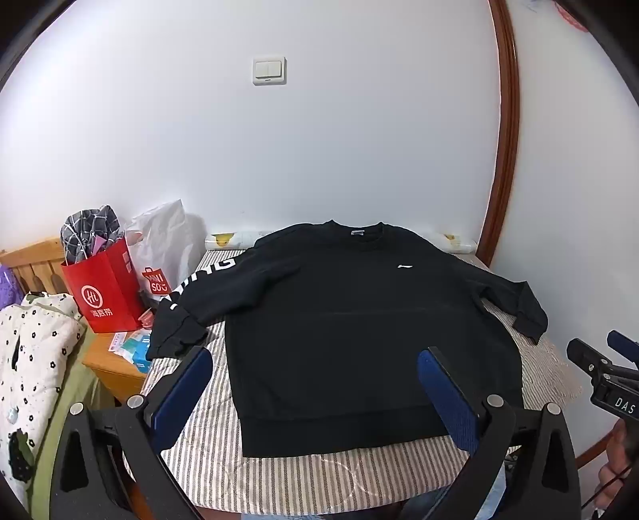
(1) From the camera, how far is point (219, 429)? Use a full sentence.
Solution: Point (219, 429) lies at roughly 26.7 centimeters from the camera.
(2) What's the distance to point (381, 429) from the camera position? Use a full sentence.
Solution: Seen from the camera, point (381, 429) lies at a depth of 27.6 centimeters.
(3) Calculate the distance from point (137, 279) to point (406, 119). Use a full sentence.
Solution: A straight line from point (137, 279) to point (406, 119) would be 94.5 centimeters long.
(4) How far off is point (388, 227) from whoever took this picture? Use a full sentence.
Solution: From the lens, point (388, 227) is about 70.3 centimeters away.
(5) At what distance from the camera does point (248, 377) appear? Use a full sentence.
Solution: Point (248, 377) appears at a camera distance of 32.9 centimeters.
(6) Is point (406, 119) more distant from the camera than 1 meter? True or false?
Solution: False
